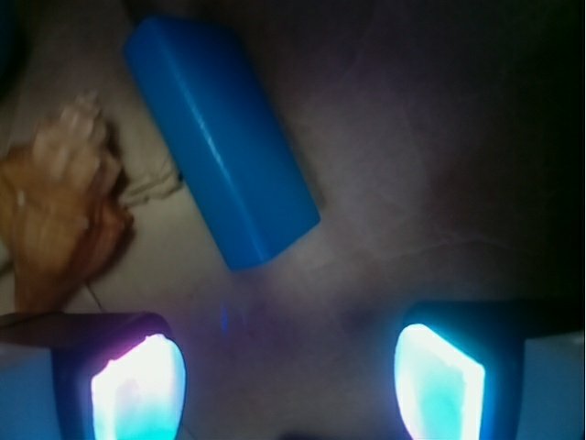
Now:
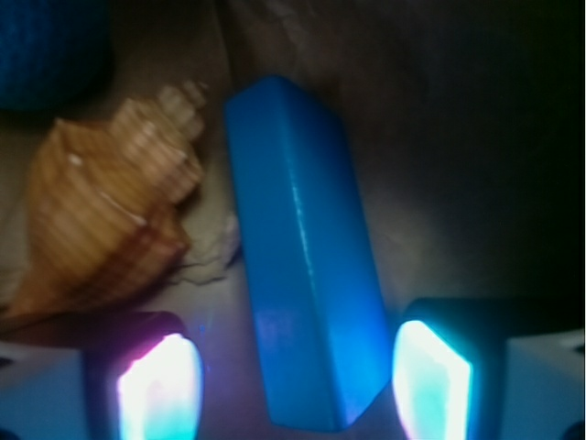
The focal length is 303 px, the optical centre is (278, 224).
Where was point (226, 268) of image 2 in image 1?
[180, 178]
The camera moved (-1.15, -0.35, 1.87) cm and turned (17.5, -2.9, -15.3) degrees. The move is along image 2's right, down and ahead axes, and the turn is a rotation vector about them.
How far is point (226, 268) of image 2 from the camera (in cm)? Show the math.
In image 1: (180, 178)
Lens distortion: small
Corrected for the turn = (180, 178) rotated by (-17.5, 2.9, 15.3) degrees = (201, 248)
Parallax in x = 201 - 226 = -25 px
Pixels from centre = 201 - 278 = -77 px
Depth = (focal length * move right - pixels from centre * move ahead) / parallax = (303 * (-1.15) - (-77) * 1.87) / (-25) = (-348.45 - (-143.99)) / (-25) = -204.46 / (-25) = 8.2 cm
